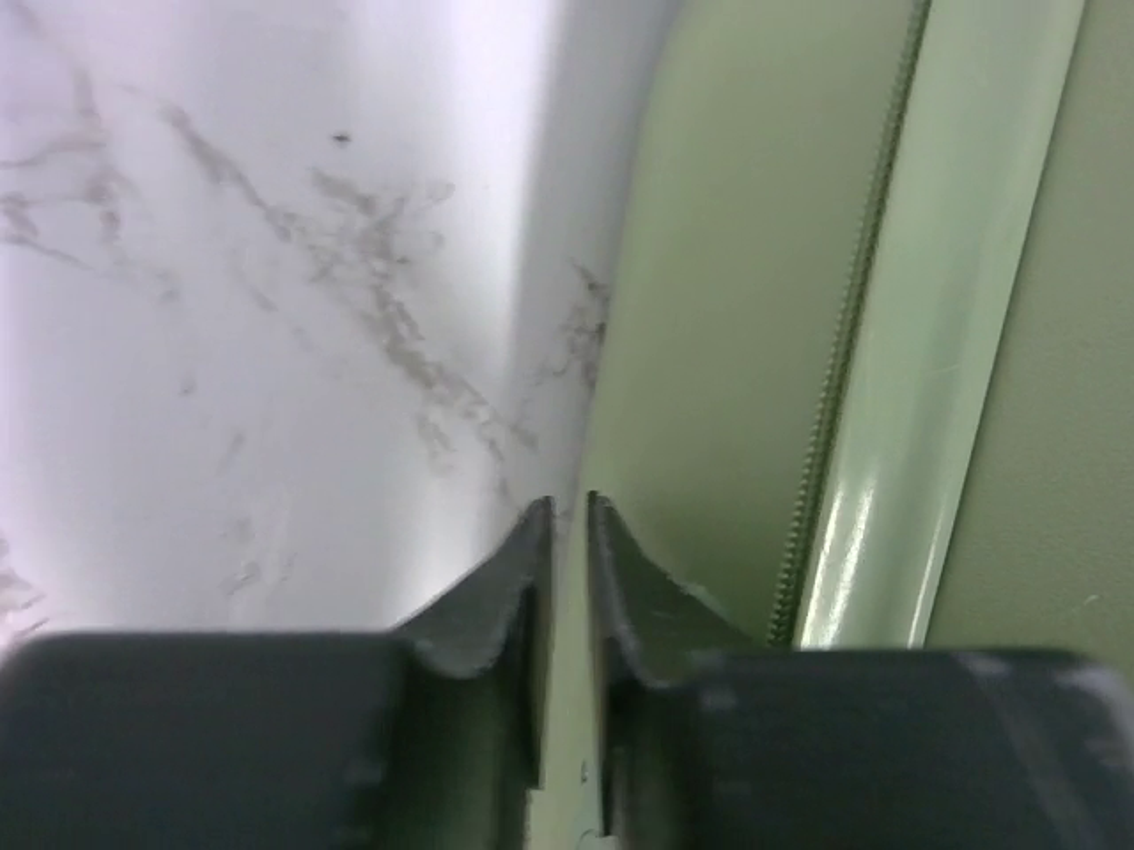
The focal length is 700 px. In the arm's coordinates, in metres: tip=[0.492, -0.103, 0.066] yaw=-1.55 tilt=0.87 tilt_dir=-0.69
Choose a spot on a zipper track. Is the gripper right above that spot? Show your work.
Zipper track: at (808, 500)
Spot straight below the gripper: (455, 457)
Offset right in the picture ≈ 0.016 m
Offset up in the picture ≈ 0.014 m, ignoring height (the point only appears below the landing spot because of the viewpoint)
Picture right, in the arm's axes = (cos(yaw), sin(yaw)) = (cos(-1.55), sin(-1.55)) = (0.021, -1.000)
Picture up, in the arm's axes = (-sin(yaw), cos(yaw)) = (1.000, 0.021)
Move = offset right × picture right + offset up × picture up = 0.016 × (0.021, -1.000) + 0.014 × (1.000, 0.021) = (0.014, -0.016) m
Goal = tip + move = (0.492, -0.103) + (0.014, -0.016) = (0.506, -0.119) m
Distance to move = √(0.014² + (-0.016)²) = 0.021 m
Lined up (within 0.02 m)? 0.021 ≥ 0.02, so no
